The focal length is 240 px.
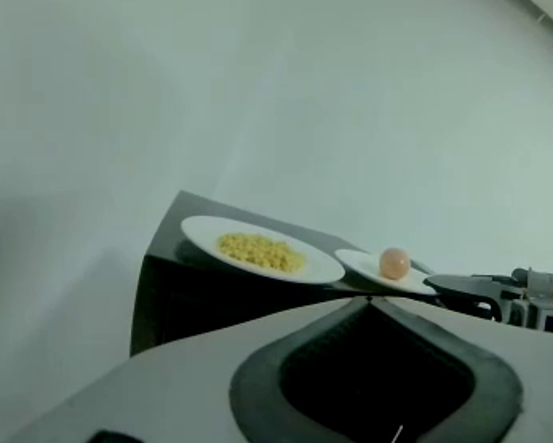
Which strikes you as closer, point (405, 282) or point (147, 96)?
point (405, 282)

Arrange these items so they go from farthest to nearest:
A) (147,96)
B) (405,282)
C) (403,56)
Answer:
(403,56)
(147,96)
(405,282)

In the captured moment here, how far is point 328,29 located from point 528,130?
1111 millimetres

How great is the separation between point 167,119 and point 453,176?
1.080 meters

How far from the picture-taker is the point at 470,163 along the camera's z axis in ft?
2.554

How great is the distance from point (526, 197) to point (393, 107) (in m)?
0.830

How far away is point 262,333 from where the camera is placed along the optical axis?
0.090 m

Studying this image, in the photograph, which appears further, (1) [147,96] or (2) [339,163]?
(2) [339,163]

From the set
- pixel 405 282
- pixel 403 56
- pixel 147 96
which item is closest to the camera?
pixel 405 282

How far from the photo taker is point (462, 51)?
0.701 meters

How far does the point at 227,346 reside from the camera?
83 millimetres

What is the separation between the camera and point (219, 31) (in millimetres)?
673

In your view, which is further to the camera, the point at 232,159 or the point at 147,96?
the point at 232,159

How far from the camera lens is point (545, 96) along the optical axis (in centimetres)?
63.2

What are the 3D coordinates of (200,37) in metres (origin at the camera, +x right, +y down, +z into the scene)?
(-0.263, -0.517, 0.618)

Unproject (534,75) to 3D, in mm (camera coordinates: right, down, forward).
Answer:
(1307, -755, 628)

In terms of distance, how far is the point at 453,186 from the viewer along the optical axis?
0.807m

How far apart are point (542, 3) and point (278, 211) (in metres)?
1.914

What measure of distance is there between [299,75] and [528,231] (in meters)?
1.324

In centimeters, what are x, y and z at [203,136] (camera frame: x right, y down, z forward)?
(-28.0, -30.1, 89.3)

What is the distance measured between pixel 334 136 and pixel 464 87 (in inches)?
25.89

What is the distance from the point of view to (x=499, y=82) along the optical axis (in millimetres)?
686

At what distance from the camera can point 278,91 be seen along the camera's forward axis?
861 mm
